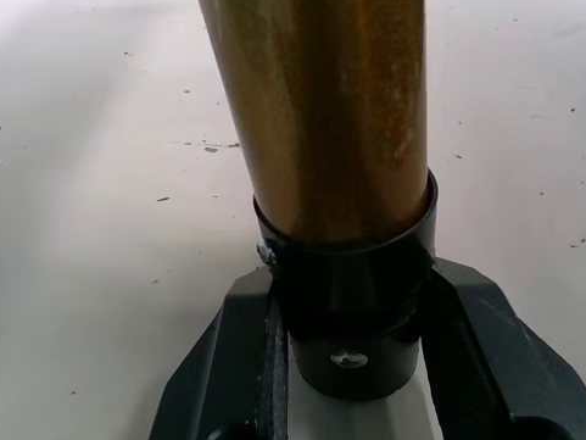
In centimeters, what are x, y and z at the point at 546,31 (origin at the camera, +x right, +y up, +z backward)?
(9.9, 7.4, -18.5)

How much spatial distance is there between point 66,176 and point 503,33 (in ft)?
0.548

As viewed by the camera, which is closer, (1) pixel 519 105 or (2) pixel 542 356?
(2) pixel 542 356

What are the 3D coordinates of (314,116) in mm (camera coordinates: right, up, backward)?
(3, 13, -59)

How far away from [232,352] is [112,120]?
0.122m

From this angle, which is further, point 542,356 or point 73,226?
point 73,226

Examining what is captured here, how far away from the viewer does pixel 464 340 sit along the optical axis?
6.6 centimetres

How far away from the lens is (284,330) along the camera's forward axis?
8.2 cm

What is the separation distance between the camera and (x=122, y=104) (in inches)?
6.62

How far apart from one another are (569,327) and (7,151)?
16.9cm

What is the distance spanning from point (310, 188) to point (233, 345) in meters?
0.024

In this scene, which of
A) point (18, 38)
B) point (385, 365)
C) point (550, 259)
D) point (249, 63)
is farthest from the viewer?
point (18, 38)

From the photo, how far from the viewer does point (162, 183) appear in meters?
0.139

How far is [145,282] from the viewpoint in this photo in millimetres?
115

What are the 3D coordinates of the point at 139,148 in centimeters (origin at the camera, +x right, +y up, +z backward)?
(-4.8, 2.2, -15.1)

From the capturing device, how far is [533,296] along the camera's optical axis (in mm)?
107

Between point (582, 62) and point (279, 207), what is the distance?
0.509 feet

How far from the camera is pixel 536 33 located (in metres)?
0.184

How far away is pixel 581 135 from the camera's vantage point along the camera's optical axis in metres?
0.143

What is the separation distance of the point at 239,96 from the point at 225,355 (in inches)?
1.35

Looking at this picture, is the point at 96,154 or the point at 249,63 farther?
the point at 96,154

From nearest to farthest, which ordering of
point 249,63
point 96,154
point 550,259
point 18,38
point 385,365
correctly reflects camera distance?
point 249,63 → point 385,365 → point 550,259 → point 96,154 → point 18,38

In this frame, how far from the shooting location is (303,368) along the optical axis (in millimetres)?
95
